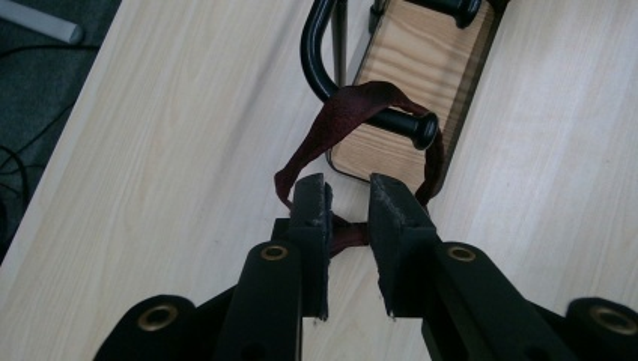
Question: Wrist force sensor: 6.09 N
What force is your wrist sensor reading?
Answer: 6.09 N

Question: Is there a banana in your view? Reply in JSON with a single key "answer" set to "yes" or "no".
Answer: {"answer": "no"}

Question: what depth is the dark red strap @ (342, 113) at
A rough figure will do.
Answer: That's 11 cm.

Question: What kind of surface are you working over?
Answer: A pale wood-grain tabletop

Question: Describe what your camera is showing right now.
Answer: Two black gripper jaws are positioned at a dark red strap that loops over a black rod of a stand with a wooden base.

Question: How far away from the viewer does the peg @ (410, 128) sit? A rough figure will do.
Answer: The depth is 11 cm.

